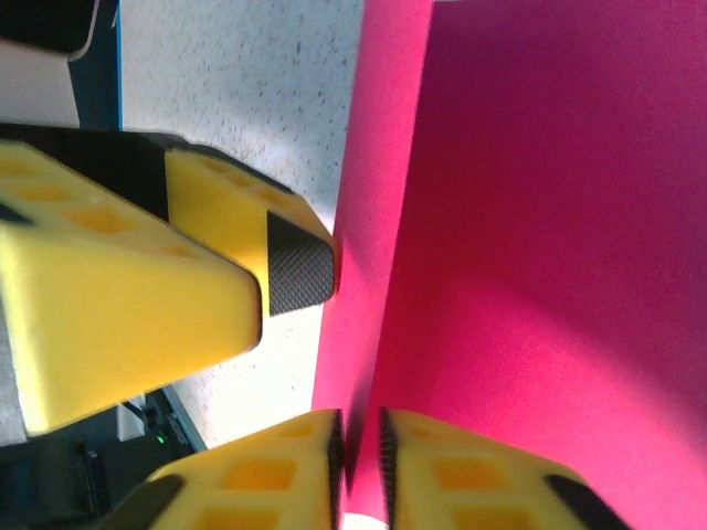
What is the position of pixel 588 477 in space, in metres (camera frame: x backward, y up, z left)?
(-0.107, -0.052, -0.058)

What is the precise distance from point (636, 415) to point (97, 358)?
0.365 feet

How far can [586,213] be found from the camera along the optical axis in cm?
10.2

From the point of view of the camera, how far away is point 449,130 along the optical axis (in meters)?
0.123

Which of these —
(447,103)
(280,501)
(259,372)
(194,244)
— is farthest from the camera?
(259,372)

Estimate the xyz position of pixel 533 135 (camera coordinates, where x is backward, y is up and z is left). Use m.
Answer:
(-0.109, 0.034, -0.045)

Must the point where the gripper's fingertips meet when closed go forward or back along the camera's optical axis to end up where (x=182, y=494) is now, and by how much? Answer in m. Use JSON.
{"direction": "back", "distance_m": 0.034}

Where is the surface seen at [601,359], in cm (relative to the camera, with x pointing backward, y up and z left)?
(-10.3, -2.2, -5.9)

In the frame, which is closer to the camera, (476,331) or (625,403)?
(625,403)

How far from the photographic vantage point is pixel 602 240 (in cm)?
10.0

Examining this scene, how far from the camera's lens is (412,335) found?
134 millimetres

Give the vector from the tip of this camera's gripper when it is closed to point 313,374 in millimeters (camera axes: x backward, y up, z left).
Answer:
(-122, -18, 22)

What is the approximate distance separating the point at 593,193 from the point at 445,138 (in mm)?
43

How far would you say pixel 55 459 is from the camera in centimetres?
34.2

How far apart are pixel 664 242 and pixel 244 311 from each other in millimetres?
88

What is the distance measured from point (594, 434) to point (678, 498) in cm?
1.9

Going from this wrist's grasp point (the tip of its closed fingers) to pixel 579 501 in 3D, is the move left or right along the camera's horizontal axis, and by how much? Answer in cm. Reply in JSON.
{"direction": "right", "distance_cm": 2.8}

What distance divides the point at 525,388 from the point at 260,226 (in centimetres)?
8.3

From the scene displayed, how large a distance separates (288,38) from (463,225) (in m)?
0.145

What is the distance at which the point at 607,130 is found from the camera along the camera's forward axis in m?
0.097

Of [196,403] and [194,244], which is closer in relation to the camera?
[194,244]

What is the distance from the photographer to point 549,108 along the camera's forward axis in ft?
0.347

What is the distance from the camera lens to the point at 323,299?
0.371 ft

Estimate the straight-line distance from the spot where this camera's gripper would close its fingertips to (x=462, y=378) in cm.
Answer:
4.4

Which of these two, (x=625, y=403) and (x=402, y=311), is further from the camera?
(x=402, y=311)

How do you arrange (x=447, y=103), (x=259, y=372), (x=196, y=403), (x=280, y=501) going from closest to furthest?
(x=280, y=501) → (x=447, y=103) → (x=259, y=372) → (x=196, y=403)

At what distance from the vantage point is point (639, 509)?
0.327 feet
